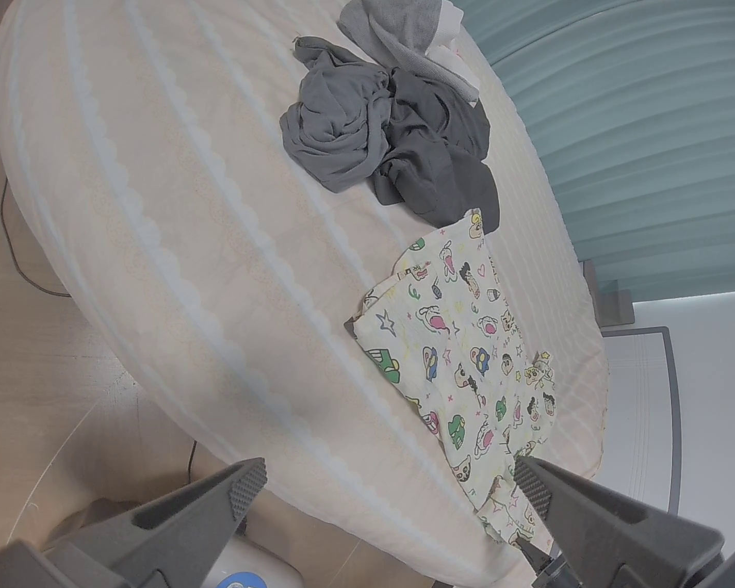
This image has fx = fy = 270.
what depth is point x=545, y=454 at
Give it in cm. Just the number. 54.8
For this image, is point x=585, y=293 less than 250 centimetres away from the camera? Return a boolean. true
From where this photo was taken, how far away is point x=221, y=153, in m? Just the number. 0.217
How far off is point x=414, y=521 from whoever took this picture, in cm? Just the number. 26.8
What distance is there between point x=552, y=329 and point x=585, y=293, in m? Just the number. 0.638
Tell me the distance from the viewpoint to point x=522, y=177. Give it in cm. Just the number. 76.6
